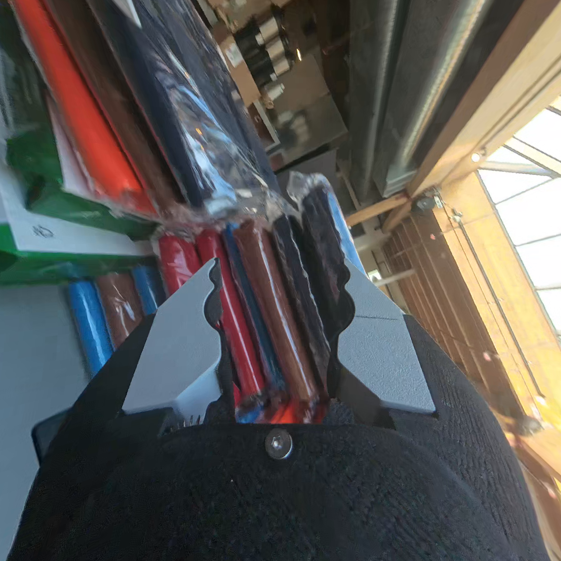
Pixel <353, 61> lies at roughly 367 centimeters from the camera.
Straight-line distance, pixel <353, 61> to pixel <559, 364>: 611 centimeters.
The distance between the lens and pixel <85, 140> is 23 centimeters.
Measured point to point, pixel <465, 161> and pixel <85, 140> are 477 centimeters apart.
